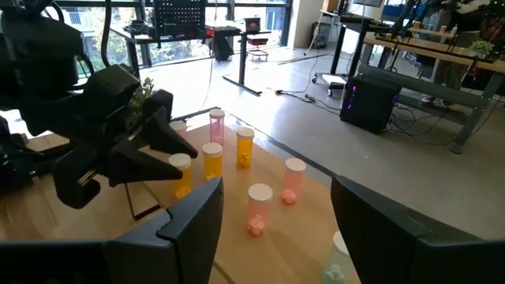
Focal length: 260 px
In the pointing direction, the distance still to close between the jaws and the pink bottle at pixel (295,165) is 7.6 in.
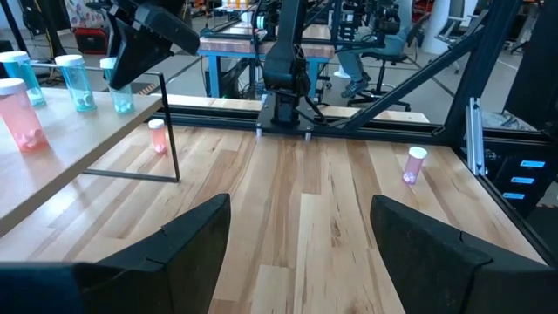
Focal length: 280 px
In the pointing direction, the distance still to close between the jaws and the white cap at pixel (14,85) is 6.0 in.
